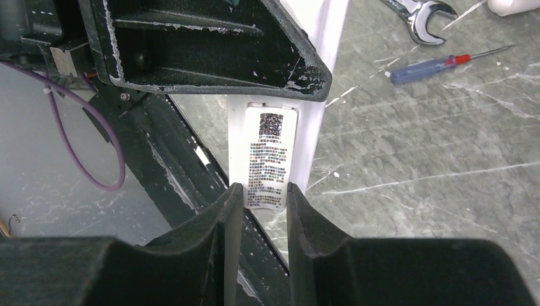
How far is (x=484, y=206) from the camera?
1.142 ft

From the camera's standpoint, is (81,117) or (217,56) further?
(81,117)

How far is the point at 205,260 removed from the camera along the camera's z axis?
0.07m

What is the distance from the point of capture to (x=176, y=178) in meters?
0.41

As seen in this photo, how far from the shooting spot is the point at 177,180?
41.5 centimetres

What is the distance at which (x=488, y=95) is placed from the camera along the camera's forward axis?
0.32 metres

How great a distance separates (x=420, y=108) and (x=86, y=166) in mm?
500

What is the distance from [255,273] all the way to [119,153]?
262 mm

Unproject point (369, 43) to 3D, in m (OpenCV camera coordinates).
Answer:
(0.115, -0.132, 0.336)

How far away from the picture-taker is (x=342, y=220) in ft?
1.26

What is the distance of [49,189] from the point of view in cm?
46.4

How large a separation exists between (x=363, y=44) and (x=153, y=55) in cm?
29.4

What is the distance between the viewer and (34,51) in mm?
278

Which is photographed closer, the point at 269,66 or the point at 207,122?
the point at 269,66

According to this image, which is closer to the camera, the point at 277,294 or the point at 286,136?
the point at 286,136

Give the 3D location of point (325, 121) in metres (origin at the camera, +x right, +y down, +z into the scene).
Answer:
(0.066, -0.040, 0.364)

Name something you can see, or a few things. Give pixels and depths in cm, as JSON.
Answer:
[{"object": "steel wrench", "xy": [420, 16], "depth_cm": 31.3}]

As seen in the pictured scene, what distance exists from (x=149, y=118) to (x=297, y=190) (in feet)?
1.15
